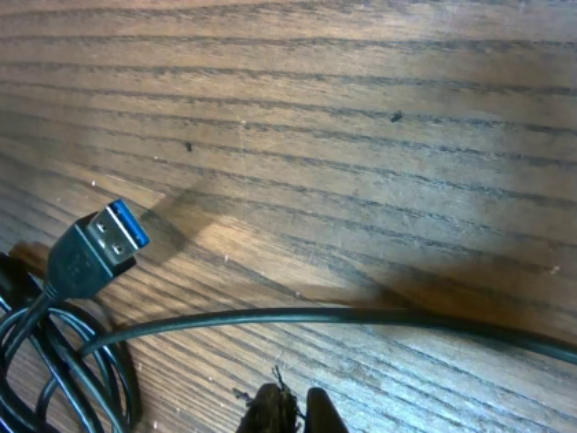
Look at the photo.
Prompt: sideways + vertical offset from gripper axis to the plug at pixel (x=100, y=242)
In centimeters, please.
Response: 4.8 centimeters left, 2.7 centimeters up

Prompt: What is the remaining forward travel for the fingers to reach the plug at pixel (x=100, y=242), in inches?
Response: 1.0 inches

